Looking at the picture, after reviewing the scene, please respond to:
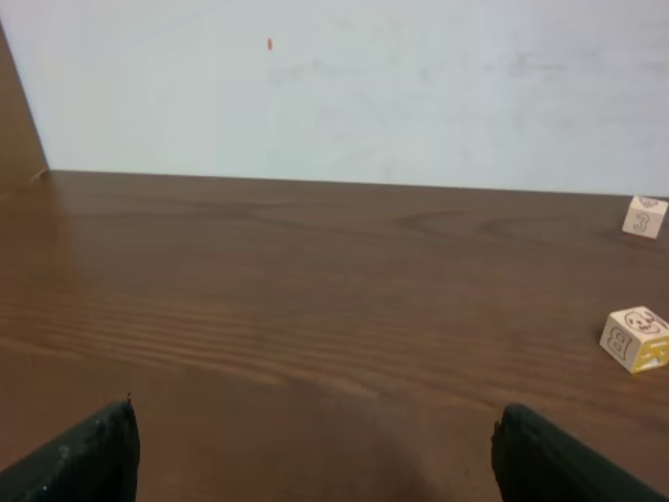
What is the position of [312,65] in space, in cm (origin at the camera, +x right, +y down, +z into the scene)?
(-2.6, -21.3, 56.3)

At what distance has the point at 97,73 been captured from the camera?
614 mm

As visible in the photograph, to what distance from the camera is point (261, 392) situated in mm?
324

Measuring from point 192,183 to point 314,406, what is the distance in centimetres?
42.0

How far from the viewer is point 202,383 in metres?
0.332

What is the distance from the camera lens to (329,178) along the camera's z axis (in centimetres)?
63.1

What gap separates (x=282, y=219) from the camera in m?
0.544

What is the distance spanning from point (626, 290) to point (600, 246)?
0.238ft

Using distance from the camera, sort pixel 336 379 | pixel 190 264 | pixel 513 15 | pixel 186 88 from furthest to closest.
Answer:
pixel 186 88 → pixel 513 15 → pixel 190 264 → pixel 336 379

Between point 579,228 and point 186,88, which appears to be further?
point 186,88

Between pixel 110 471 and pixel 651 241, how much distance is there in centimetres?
53.1

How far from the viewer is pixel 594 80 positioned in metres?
0.520

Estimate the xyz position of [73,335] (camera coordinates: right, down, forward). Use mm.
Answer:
(-209, 67, 380)

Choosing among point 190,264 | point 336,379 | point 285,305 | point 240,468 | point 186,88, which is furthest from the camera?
point 186,88

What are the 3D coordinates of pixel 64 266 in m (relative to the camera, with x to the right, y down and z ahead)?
(-0.268, 0.015, 0.472)

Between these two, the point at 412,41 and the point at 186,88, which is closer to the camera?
the point at 412,41

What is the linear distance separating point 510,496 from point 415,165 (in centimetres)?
53.6

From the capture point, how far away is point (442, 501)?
0.843 ft

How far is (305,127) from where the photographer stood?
1.978 feet

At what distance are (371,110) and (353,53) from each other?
67 mm

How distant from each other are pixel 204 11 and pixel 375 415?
0.485 metres

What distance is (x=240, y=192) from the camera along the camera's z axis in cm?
61.4

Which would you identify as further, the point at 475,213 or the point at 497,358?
the point at 475,213
